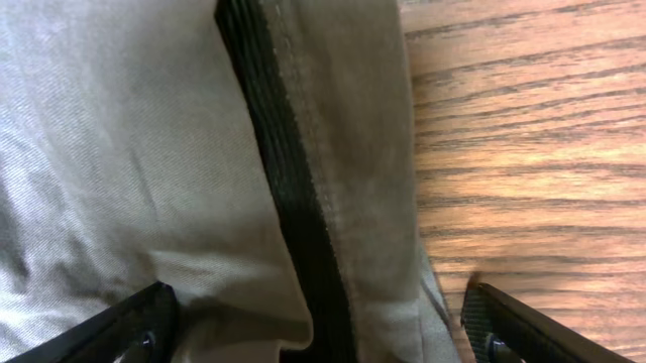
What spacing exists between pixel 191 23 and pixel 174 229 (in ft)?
0.165

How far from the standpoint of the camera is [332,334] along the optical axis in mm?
98

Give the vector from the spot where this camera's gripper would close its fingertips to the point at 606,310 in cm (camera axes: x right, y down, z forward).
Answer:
(8.6, 0.4, 0.3)

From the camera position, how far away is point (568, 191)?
8.5cm

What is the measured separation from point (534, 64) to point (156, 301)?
10.8cm

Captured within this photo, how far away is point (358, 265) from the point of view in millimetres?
90

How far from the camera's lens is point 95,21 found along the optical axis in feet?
0.231

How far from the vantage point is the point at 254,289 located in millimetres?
92

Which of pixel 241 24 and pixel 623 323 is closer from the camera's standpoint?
pixel 241 24

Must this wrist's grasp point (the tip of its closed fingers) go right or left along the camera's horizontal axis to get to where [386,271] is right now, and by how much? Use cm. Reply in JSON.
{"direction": "right", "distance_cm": 1.8}

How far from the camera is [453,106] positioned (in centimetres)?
7.8

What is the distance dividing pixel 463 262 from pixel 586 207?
0.035 metres

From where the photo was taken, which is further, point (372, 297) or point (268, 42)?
point (372, 297)

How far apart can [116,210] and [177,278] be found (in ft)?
0.081

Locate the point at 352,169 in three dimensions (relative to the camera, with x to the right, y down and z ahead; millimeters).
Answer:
(8, -3, 82)

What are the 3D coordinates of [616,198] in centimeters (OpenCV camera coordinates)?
(7.8, 0.5, 8.5)

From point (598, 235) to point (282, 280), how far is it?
3.45 inches

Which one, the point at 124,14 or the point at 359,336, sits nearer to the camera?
the point at 124,14

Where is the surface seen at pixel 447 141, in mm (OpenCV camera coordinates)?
(32, -10, 81)

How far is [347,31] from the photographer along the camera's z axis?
2.81 inches

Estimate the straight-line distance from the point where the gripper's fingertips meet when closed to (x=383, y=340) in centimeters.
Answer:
2.4

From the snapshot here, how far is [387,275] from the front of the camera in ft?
0.298

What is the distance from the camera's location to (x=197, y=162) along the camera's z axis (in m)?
0.080

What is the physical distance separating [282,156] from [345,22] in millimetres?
34
